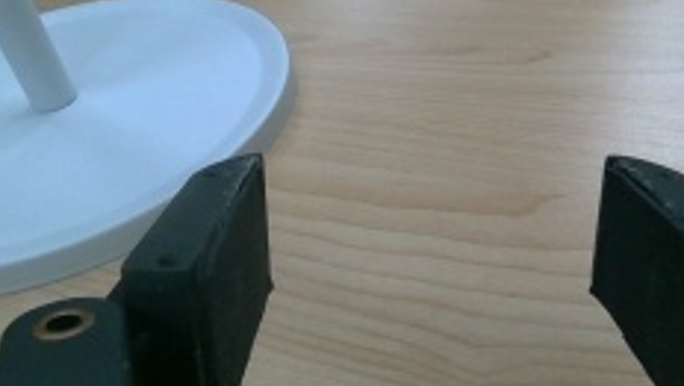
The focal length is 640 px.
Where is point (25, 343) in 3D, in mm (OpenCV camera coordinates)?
(-32, 15, 67)

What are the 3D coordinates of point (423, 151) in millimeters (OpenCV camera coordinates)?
(31, -16, 244)

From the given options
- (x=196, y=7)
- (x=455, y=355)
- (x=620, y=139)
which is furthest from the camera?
(x=196, y=7)

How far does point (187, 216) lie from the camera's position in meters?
0.085

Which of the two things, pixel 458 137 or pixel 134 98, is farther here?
pixel 134 98

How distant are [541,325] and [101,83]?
0.727 ft

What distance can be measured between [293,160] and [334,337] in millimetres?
87

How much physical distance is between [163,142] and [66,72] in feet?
0.299

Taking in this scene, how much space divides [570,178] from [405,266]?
0.069 metres

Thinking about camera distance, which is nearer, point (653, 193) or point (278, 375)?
point (653, 193)

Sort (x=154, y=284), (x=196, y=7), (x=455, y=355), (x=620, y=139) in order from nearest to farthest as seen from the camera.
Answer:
(x=154, y=284), (x=455, y=355), (x=620, y=139), (x=196, y=7)

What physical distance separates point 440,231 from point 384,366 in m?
0.054

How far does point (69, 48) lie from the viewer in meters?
0.331

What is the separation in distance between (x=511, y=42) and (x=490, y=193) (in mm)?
108

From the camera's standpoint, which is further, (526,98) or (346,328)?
(526,98)

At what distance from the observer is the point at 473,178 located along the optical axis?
0.748 ft

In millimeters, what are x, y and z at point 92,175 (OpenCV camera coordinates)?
(-92, -7, 246)

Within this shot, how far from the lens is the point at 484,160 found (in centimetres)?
23.5

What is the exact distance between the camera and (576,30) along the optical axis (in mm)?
297

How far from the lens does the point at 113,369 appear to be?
6.3 cm

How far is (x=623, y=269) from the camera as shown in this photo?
9.1cm

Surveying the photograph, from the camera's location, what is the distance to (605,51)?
11.01 inches

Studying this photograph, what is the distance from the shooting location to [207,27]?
0.327 meters
